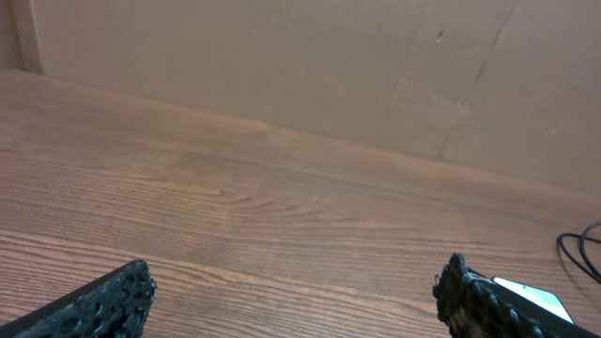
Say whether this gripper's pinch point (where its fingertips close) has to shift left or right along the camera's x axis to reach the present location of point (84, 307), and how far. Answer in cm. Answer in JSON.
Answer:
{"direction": "left", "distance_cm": 4.8}

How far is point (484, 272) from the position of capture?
0.369 metres

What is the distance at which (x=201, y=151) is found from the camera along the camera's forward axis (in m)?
0.473

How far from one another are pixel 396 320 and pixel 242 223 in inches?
7.47

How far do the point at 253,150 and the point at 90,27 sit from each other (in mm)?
382

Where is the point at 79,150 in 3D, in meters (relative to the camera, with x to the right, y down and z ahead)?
(-0.300, -0.025, 0.410)

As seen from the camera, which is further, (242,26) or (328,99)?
(328,99)

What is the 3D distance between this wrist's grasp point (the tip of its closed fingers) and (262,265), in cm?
22.7

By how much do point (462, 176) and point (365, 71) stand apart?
279 millimetres

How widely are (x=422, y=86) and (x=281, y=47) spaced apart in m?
0.275

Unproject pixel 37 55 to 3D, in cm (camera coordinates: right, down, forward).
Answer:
(-50.6, -21.8, 58.0)

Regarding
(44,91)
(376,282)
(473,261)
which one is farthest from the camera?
(44,91)

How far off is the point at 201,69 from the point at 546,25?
2.028 feet

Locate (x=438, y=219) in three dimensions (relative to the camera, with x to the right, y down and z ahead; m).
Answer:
(0.202, 0.074, 0.450)

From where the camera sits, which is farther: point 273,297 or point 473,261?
point 473,261

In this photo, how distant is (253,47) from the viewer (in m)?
0.557

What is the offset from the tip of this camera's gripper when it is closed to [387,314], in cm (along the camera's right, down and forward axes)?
(8.3, 10.5, 19.5)

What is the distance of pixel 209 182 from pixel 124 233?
12.6 centimetres

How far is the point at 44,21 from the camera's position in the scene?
1.801 ft

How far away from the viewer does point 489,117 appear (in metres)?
0.603

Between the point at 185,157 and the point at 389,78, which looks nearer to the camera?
the point at 185,157

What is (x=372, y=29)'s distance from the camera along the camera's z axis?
53.5cm

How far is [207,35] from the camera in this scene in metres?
0.550

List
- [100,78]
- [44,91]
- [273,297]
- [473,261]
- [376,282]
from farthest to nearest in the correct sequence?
1. [100,78]
2. [44,91]
3. [473,261]
4. [376,282]
5. [273,297]

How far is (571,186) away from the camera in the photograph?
2.187ft

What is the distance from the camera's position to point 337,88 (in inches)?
23.10

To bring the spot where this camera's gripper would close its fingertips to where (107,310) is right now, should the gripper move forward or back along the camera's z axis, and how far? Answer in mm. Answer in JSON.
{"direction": "back", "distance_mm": 20}
